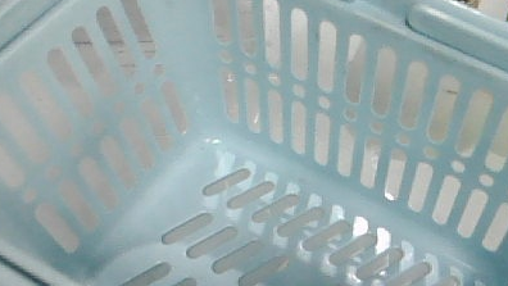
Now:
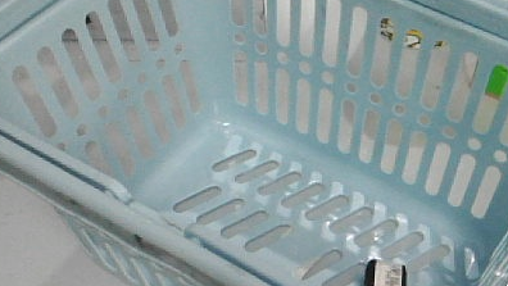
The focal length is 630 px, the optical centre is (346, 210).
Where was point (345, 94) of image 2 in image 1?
[344, 120]
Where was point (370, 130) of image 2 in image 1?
[371, 156]
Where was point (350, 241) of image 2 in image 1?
[352, 274]
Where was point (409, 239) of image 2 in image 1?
[415, 270]
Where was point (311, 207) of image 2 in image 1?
[309, 235]
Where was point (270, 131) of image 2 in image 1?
[264, 149]
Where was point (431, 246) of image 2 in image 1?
[439, 279]
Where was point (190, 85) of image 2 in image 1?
[175, 105]
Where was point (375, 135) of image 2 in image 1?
[377, 162]
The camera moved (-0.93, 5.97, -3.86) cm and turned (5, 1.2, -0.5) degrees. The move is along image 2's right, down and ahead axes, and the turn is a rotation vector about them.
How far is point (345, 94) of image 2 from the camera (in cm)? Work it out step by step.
Same point in image 1: (344, 120)
Lens distortion: small
Without the rotation = (344, 120) rotated by (-5, -1.2, 0.5) degrees = (331, 175)
Parallax in y = 175 - 94 = 81 px
Pixels from centre = 175 - 210 = -35 px
Depth = (focal length × move down - pixels from centre × move ahead) / parallax = (630 × 5.97 - (-35) × (-3.86)) / 81 = (3761.1 - 135.1) / 81 = 3626 / 81 = 44.8 cm
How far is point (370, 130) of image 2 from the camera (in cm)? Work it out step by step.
Same point in image 1: (371, 156)
Lens distortion: small
Without the rotation = (371, 156) rotated by (-5, -1.2, 0.5) degrees = (358, 211)
Parallax in y = 211 - 130 = 81 px
Pixels from centre = 211 - 210 = 1 px
Depth = (focal length × move down - pixels from centre × move ahead) / parallax = (630 × 5.97 - 1 × (-3.86)) / 81 = (3761.1 - (-3.86)) / 81 = 3764.96 / 81 = 46.5 cm
